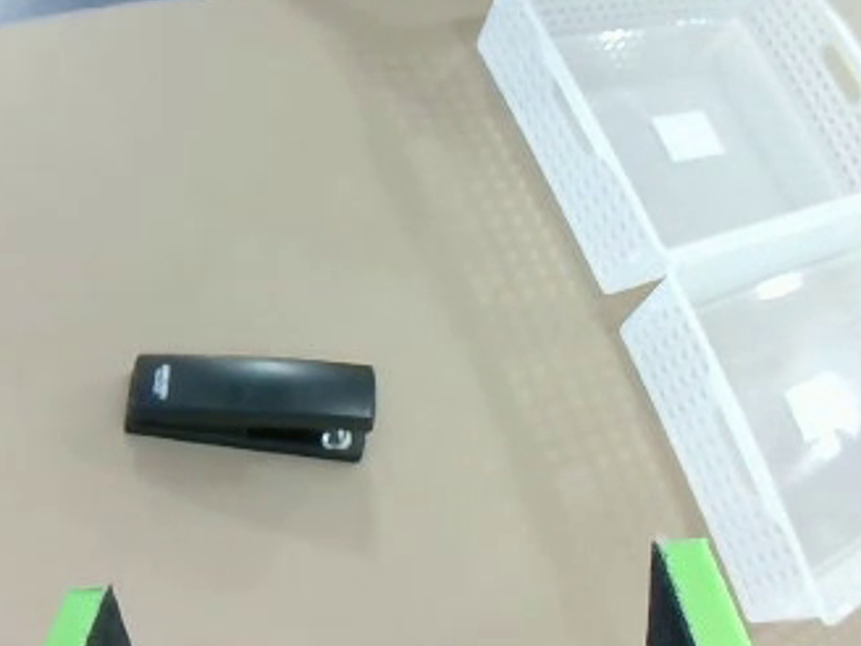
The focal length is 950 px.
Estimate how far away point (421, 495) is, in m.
0.482
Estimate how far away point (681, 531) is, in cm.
51.0
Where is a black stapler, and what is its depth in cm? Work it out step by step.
Position in the image: (261, 405)
Opposite edges: (129, 388), (374, 415)
Apparent size = sqrt((374 - 129)**2 + (415 - 388)**2) = 246 px
True size ~ 11.3 cm
Distance from the camera = focal length * true size / apparent size = 950 * 11.3 / 246 = 43.6 cm
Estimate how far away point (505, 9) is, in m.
0.561
